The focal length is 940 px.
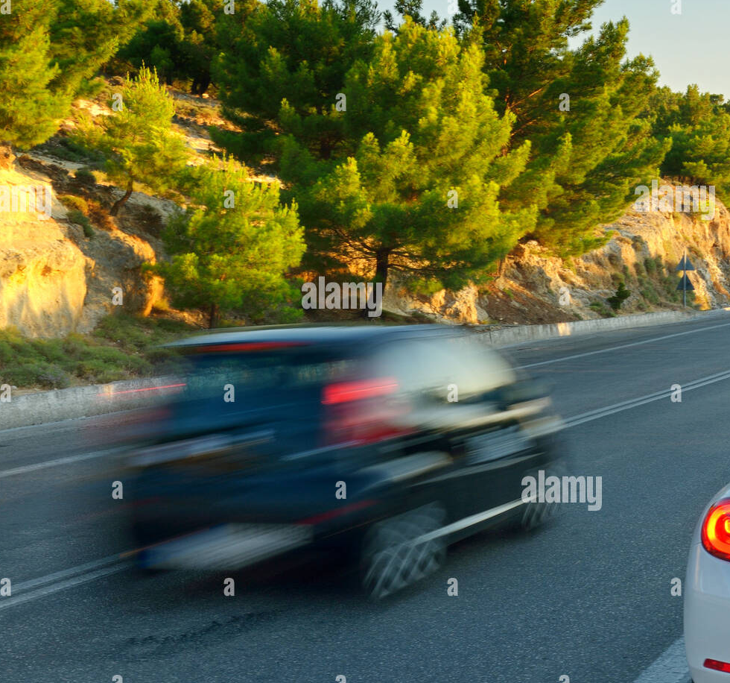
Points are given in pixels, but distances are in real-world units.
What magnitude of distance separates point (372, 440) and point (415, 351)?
3.07ft

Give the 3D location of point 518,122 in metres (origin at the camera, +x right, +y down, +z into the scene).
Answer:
(6.02, -8.56, 36.98)

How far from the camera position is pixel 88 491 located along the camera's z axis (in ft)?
27.2

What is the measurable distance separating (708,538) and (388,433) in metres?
2.25

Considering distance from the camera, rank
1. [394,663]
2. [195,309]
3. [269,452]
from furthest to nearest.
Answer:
[195,309] > [269,452] > [394,663]

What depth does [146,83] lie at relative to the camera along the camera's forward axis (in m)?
22.6

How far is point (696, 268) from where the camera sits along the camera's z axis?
66980 mm

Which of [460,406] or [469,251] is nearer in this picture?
[460,406]

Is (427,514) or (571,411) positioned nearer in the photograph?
(427,514)

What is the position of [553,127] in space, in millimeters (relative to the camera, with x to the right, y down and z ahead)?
(7294, -8312, 36666)

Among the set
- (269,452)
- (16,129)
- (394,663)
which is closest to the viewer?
(394,663)

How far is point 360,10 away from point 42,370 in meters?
17.5

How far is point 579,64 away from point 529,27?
268cm

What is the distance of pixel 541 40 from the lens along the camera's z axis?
3559 centimetres

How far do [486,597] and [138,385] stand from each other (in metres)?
12.4

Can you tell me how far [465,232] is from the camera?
26.1m

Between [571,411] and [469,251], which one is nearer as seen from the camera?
[571,411]

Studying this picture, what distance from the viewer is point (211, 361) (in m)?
5.64

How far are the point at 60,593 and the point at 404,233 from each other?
21.1m

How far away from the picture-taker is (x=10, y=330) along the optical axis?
58.1 feet

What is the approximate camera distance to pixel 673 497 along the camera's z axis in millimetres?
7762

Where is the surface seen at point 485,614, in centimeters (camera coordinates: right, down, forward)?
(63, 144, 500)

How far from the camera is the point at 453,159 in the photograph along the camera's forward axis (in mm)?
27845
